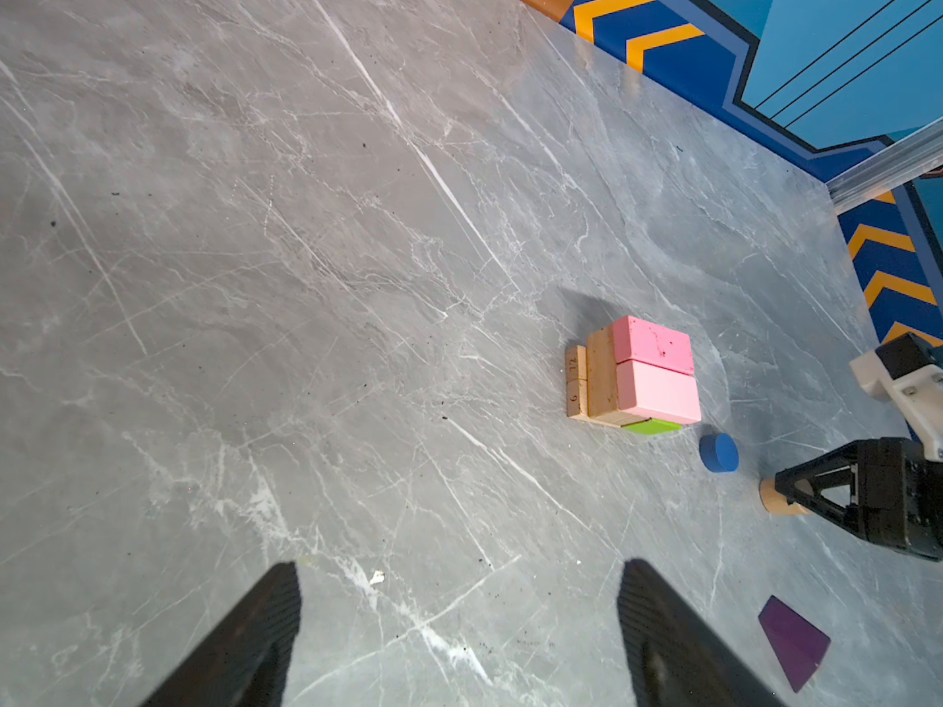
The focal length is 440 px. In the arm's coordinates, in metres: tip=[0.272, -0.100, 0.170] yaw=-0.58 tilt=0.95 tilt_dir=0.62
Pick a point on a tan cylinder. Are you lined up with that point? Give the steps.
Tan cylinder: pixel (776, 497)
Where the gripper would land, going straight down: (311, 558)
Gap right in the image ~ 0.390 m
Gap up in the image ~ 0.037 m
Image right, in the arm's axes = (cos(yaw), sin(yaw)) = (cos(-0.58), sin(-0.58)) = (0.836, -0.548)
Image up, in the arm's axes = (-sin(yaw), cos(yaw)) = (0.548, 0.836)
Move = gap right * image right + gap up * image up = 0.390 * (0.836, -0.548) + 0.037 * (0.548, 0.836) = (0.346, -0.183) m
Goal = tip + move = (0.272, -0.100) + (0.346, -0.183) = (0.618, -0.283) m
Length of the move = sqrt(0.346**2 + (-0.183)**2) = 0.391 m
Lined up (within 0.02 m)? 0.391 >= 0.02, so no
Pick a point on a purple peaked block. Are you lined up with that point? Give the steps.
Purple peaked block: pixel (792, 642)
Where the gripper would land, going straight down: (311, 558)
Gap right in the image ~ 0.359 m
Gap up in the image ~ -0.063 m
Image right, in the arm's axes = (cos(yaw), sin(yaw)) = (cos(-0.58), sin(-0.58)) = (0.836, -0.548)
Image up, in the arm's axes = (-sin(yaw), cos(yaw)) = (0.548, 0.836)
Move = gap right * image right + gap up * image up = 0.359 * (0.836, -0.548) + (-0.063) * (0.548, 0.836) = (0.266, -0.249) m
Goal = tip + move = (0.272, -0.100) + (0.266, -0.249) = (0.538, -0.349) m
Length of the move = sqrt(0.266**2 + (-0.249)**2) = 0.364 m
Lined up (within 0.02 m)? 0.364 >= 0.02, so no
